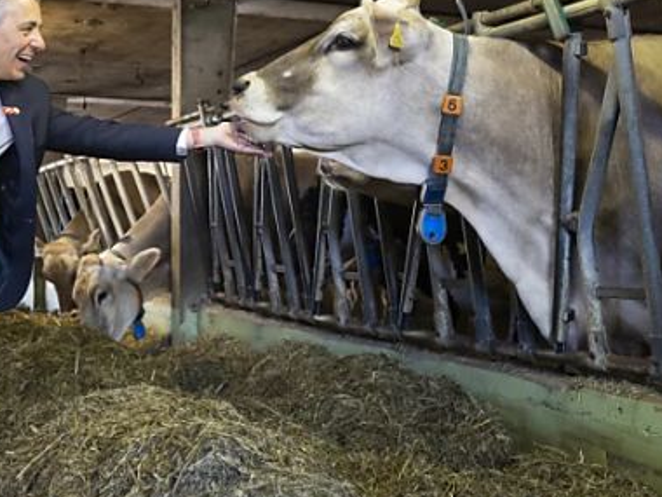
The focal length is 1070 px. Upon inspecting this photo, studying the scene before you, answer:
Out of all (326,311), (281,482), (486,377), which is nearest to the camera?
(281,482)

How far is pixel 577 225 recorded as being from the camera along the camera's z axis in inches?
148

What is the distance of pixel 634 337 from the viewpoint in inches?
155

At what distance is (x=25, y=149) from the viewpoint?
3.01m

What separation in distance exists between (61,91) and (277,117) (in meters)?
11.8

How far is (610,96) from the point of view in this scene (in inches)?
140

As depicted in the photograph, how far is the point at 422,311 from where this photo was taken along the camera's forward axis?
6251mm

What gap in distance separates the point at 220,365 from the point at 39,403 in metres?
1.11

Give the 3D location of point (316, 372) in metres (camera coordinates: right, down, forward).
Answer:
(-0.06, 0.46, 4.04)

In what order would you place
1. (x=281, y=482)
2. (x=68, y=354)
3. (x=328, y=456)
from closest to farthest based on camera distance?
1. (x=281, y=482)
2. (x=328, y=456)
3. (x=68, y=354)

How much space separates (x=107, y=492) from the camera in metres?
2.46

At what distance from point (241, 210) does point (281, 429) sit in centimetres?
372

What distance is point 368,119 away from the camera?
392 centimetres

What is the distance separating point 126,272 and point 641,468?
16.4 ft

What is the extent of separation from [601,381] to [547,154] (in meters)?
0.87

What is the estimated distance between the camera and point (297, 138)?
393 cm

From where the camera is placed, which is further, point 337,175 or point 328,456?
point 337,175

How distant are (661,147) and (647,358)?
72 centimetres

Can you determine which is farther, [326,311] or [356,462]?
[326,311]

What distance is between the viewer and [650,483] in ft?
10.7

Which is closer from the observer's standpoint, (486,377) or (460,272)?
(486,377)

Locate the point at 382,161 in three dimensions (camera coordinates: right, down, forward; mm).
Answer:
(185, -322, 4045)

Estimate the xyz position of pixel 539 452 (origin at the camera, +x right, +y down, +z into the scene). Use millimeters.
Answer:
(651, 645, 3486)
